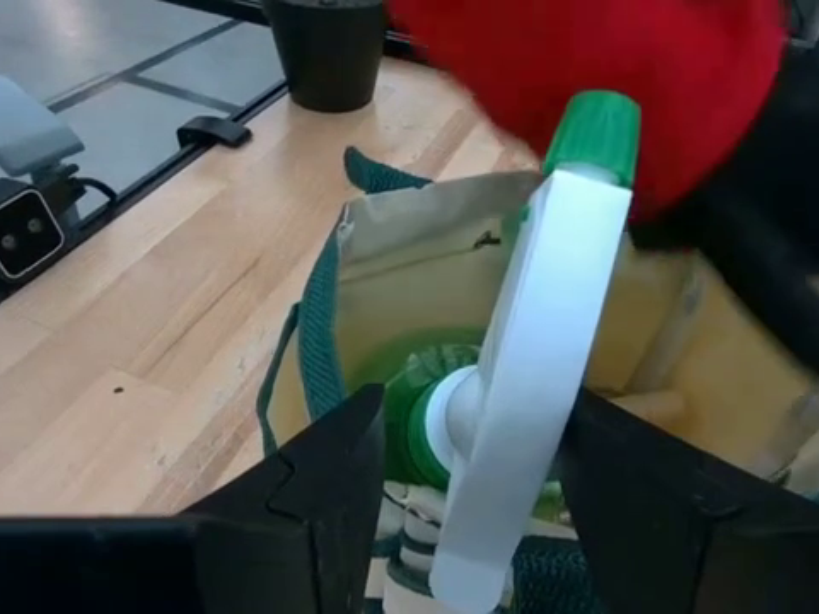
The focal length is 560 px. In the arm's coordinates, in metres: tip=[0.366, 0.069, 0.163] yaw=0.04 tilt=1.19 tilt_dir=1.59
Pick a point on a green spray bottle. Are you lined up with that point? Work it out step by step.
Green spray bottle: at (536, 341)
Where the gripper would land if it went straight down: (463, 404)
Error right in the picture: about 0.008 m
Error up in the picture: about -0.005 m, after correcting for the viewing angle (in raw pixels, the point is above the landing spot)
Picture right, in the arm's axes = (cos(yaw), sin(yaw)) = (cos(0.04), sin(0.04)) = (0.999, 0.040)
Picture up, in the arm's axes = (-sin(yaw), cos(yaw)) = (-0.040, 0.999)
Move = error right * picture right + error up * picture up = 0.008 * (0.999, 0.040) + (-0.005) * (-0.040, 0.999) = (0.008, -0.005) m
New position = tip + move = (0.366, 0.069) + (0.008, -0.005) = (0.374, 0.064) m
Distance to move = sqrt(0.008^2 + (-0.005)^2) = 0.009 m
Lined up (within 0.02 m)? 0.009 < 0.02, so yes
